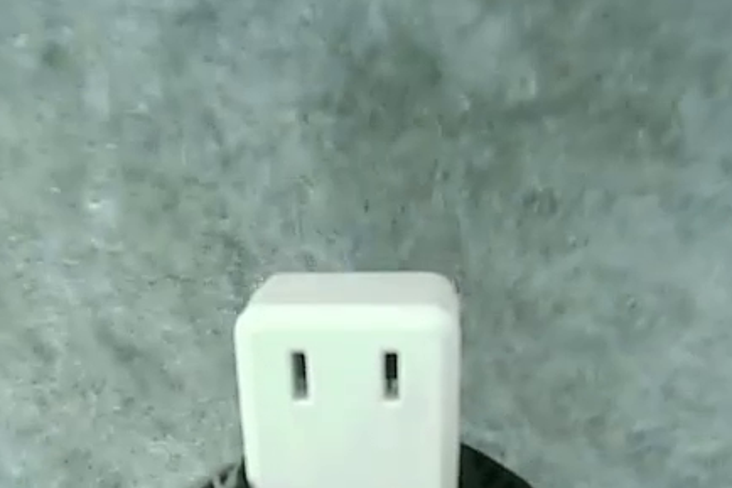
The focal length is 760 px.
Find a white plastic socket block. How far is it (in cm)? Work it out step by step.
Position in the image: (346, 357)
Opposite edges: (245, 454), (457, 451)
Size in pixels = sqrt((457 - 245)^2 + (454 - 451)^2) = 212 px
True size: about 2.9 cm
Depth = focal length * true size / size in pixels = 760 * 2.9 / 212 = 10.4 cm
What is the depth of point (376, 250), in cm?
14.5
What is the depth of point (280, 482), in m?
0.107
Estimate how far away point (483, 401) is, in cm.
16.2
